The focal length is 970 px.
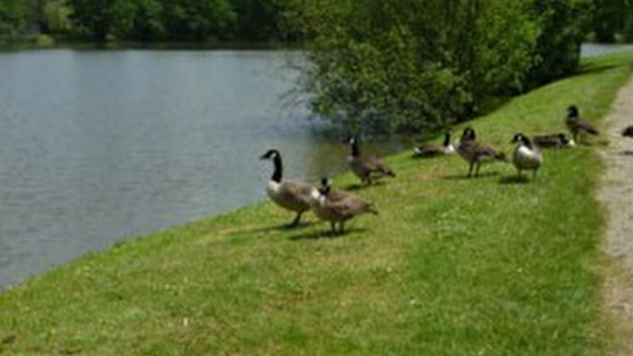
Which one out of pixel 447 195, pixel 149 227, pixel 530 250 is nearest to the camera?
pixel 530 250

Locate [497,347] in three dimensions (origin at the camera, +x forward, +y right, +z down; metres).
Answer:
(7.99, 1.49, 1.39)

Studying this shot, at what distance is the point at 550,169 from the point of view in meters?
17.7

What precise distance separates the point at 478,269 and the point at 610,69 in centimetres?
4258

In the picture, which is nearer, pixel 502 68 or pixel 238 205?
pixel 238 205

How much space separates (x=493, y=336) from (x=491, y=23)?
95.4 feet

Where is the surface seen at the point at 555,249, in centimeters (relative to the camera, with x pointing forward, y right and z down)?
(1125, 279, 84)

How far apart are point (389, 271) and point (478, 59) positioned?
1039 inches

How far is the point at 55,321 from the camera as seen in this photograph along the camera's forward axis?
10660mm

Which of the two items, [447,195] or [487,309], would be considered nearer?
[487,309]

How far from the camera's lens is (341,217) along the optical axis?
43.9 ft

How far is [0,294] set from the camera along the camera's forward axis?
14.1m

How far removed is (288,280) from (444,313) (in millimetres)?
2448

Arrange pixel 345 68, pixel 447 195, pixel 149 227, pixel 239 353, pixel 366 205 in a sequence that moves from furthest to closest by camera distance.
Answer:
pixel 345 68 → pixel 149 227 → pixel 447 195 → pixel 366 205 → pixel 239 353

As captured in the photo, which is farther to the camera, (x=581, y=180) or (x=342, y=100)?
(x=342, y=100)

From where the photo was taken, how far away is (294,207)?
14551 mm

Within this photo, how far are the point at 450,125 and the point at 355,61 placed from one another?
4287mm

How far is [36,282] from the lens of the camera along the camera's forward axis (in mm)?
14203

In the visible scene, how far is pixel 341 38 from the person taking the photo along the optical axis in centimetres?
3607

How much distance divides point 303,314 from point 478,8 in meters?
28.2

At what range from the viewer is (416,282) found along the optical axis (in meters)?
10.5

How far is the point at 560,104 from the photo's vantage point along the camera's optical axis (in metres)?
31.9

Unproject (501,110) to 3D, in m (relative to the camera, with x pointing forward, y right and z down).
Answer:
(36.05, 6.94, -2.54)
